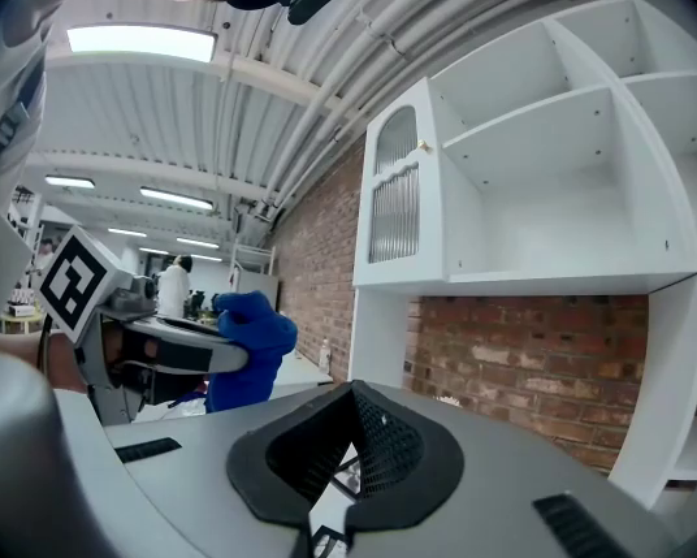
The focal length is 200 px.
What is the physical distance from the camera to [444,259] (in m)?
0.339

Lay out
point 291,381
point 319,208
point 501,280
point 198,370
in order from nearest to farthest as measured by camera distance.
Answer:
point 198,370
point 501,280
point 291,381
point 319,208

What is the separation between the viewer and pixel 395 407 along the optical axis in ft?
0.250

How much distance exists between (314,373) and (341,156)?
1746 millimetres

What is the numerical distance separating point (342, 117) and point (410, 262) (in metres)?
1.370

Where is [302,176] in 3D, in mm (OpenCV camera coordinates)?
(-479, -1063, 1883)

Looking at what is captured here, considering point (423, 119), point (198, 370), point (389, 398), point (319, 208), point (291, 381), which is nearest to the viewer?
point (389, 398)

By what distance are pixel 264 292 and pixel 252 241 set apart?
2.339 m

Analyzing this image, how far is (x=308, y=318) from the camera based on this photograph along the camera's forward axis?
1595mm

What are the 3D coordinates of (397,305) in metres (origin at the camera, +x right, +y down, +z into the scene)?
(0.167, 0.089, 0.656)

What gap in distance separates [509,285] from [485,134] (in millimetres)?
316

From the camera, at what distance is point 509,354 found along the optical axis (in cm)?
43.3

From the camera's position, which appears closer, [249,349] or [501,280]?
[249,349]

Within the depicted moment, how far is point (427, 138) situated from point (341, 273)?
0.946 meters

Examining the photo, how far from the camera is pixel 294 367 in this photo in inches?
48.73

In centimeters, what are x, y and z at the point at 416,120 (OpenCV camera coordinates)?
(18.3, -43.6, 43.8)

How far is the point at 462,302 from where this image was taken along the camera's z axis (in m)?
0.587

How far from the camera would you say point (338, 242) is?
1.355m

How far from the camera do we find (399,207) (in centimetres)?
46.8

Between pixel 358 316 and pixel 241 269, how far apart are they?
2.089 m

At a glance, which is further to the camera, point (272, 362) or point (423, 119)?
point (423, 119)

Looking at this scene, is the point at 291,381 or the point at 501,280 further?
the point at 291,381

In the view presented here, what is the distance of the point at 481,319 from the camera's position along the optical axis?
0.522 meters
